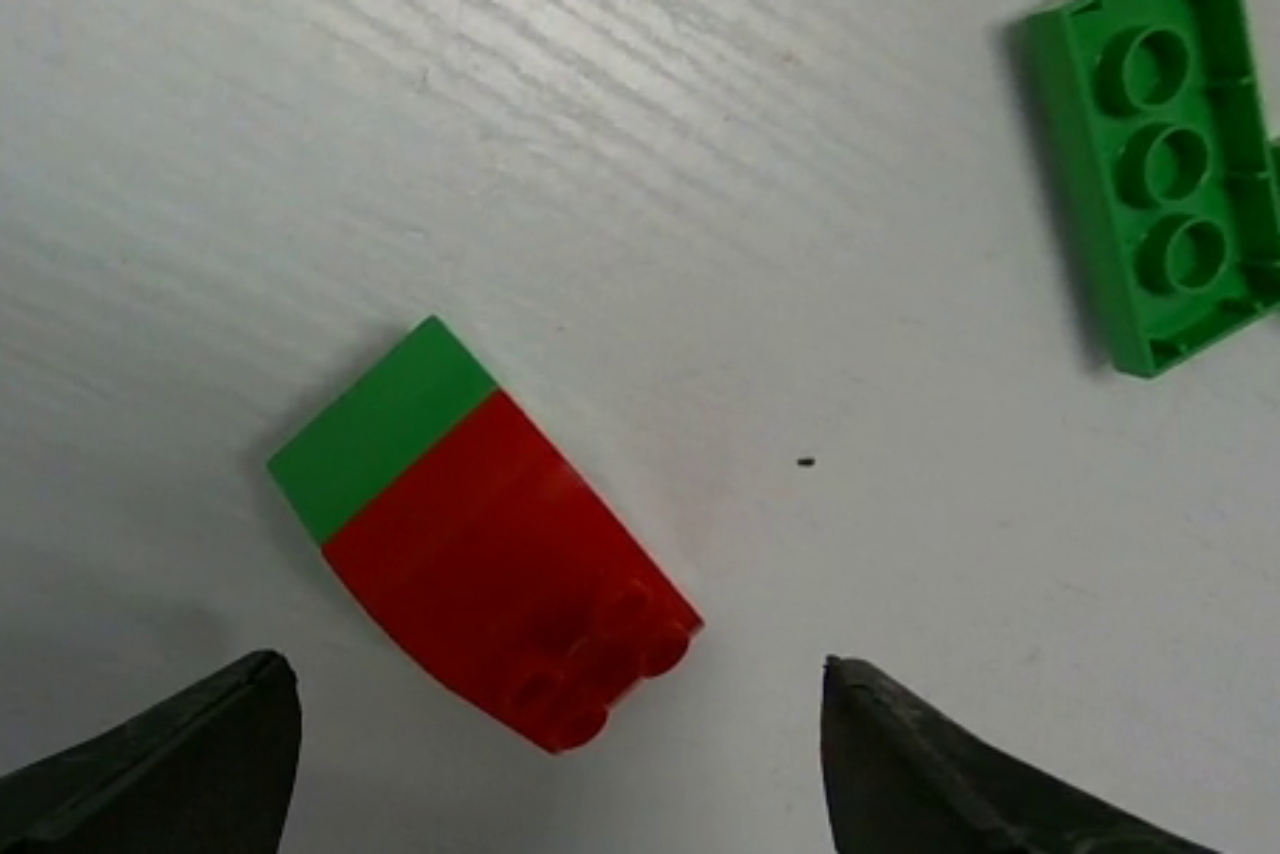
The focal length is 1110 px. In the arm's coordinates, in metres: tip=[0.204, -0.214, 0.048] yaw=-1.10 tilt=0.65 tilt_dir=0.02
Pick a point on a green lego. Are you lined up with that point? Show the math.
Green lego: pixel (1143, 57)
Going straight down, the gripper lands at: (544, 666)
Error right in the picture ≈ 0.107 m
Error up in the picture ≈ 0.083 m
Picture right, in the arm's axes = (cos(yaw), sin(yaw)) = (cos(-1.10), sin(-1.10)) = (0.454, -0.891)
Picture up, in the arm's axes = (-sin(yaw), cos(yaw)) = (0.891, 0.454)
Move = error right × picture right + error up × picture up = 0.107 × (0.454, -0.891) + 0.083 × (0.891, 0.454) = (0.123, -0.058) m
Goal = tip + move = (0.204, -0.214) + (0.123, -0.058) = (0.327, -0.272) m
Distance to move = √(0.123² + (-0.058)²) = 0.136 m
Lined up (within 0.02 m)? 0.136 ≥ 0.02, so no
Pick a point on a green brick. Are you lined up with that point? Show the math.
Green brick: pixel (429, 381)
Going straight down, the gripper lands at: (544, 666)
Error right in the picture ≈ -0.012 m
Error up in the picture ≈ 0.038 m
Picture right, in the arm's axes = (cos(yaw), sin(yaw)) = (cos(-1.10), sin(-1.10)) = (0.454, -0.891)
Picture up, in the arm's axes = (-sin(yaw), cos(yaw)) = (0.891, 0.454)
Move = error right × picture right + error up × picture up = -0.012 × (0.454, -0.891) + 0.038 × (0.891, 0.454) = (0.028, 0.028) m
Goal = tip + move = (0.204, -0.214) + (0.028, 0.028) = (0.232, -0.186) m
Distance to move = √(0.028² + 0.028²) = 0.040 m
Lined up (within 0.02 m)? 0.040 ≥ 0.02, so no
